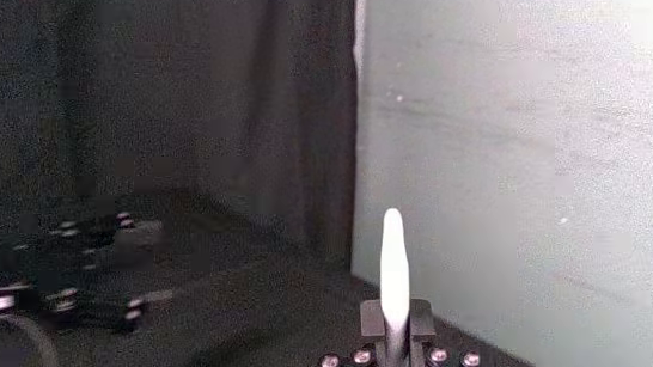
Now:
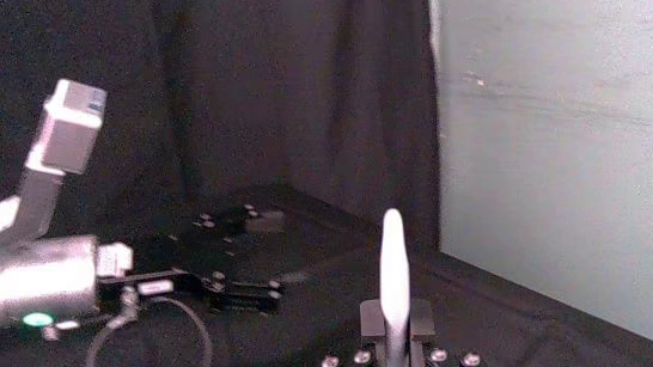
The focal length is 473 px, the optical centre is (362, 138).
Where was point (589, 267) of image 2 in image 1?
[490, 286]
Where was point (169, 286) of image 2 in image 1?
[8, 302]
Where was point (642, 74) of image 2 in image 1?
[548, 102]
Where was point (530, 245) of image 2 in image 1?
[437, 262]
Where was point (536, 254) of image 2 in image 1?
[442, 271]
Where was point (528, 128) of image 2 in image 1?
[441, 146]
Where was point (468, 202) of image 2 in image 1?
[381, 216]
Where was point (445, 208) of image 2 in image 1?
[359, 221]
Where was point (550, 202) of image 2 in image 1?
[458, 221]
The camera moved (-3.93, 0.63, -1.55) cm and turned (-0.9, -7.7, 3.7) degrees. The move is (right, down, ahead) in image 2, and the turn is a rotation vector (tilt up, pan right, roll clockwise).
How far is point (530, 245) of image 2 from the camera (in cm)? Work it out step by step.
In image 1: (437, 262)
Lens distortion: small
With the camera's turn undone = (437, 262) rotated by (0.9, 7.7, -3.7) degrees = (511, 251)
Shift in x = 511 - 530 = -19 px
Pixels from centre = 511 - 362 = 149 px
Depth = (focal length · move right - pixels from centre · move ahead) / shift = (473 · (-3.93) - 149 · (-1.55)) / (-19) = (-1858.89 - (-230.95)) / (-19) = -1627.94 / (-19) = 85.7 cm
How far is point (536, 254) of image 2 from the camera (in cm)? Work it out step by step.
In image 1: (442, 271)
Lens distortion: small
With the camera's turn undone = (442, 271) rotated by (0.9, 7.7, -3.7) degrees = (517, 260)
Shift in x = 517 - 536 = -19 px
Pixels from centre = 517 - 362 = 155 px
Depth = (focal length · move right - pixels from centre · move ahead) / shift = (473 · (-3.93) - 155 · (-1.55)) / (-19) = (-1858.89 - (-240.25)) / (-19) = -1618.64 / (-19) = 85.2 cm
